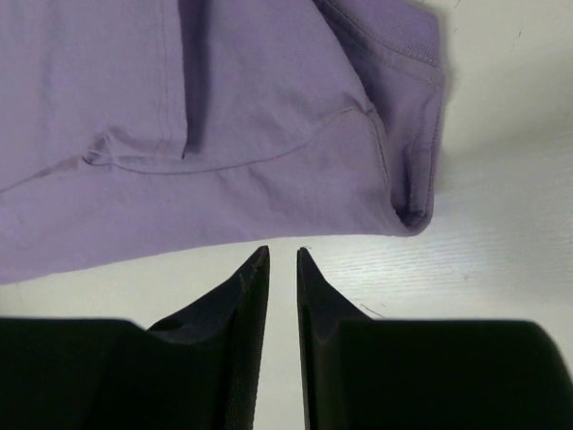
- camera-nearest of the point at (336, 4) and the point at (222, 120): the point at (336, 4)
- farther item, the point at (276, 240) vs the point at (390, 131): the point at (276, 240)
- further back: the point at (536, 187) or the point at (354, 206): the point at (354, 206)
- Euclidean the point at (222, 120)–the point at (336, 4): 8.8 cm
